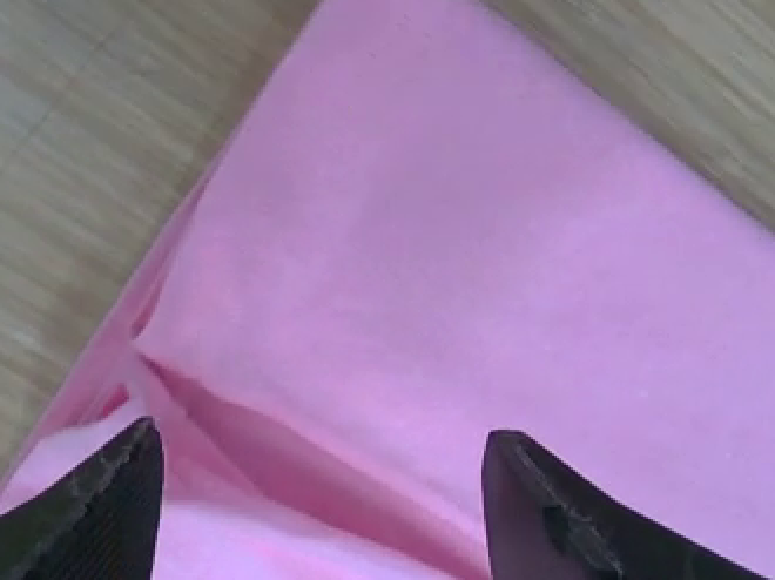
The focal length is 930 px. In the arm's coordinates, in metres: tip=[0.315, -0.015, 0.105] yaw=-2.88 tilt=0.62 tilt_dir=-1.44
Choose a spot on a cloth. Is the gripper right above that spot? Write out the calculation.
Cloth: at (433, 250)
Spot straight below the gripper: (298, 314)
Offset right in the picture ≈ 0.034 m
Offset up in the picture ≈ 0.017 m
Picture right, in the arm's axes = (cos(yaw), sin(yaw)) = (cos(-2.88), sin(-2.88)) = (-0.966, -0.259)
Picture up, in the arm's axes = (-sin(yaw), cos(yaw)) = (0.259, -0.966)
Move = offset right · picture right + offset up · picture up = 0.034 · (-0.966, -0.259) + 0.017 · (0.259, -0.966) = (-0.028, -0.025) m
Target = tip + move = (0.315, -0.015) + (-0.028, -0.025) = (0.287, -0.040) m
Length of the move = √((-0.028)² + (-0.025)²) = 0.038 m
Lined up (within 0.02 m)? 0.038 ≥ 0.02, so no
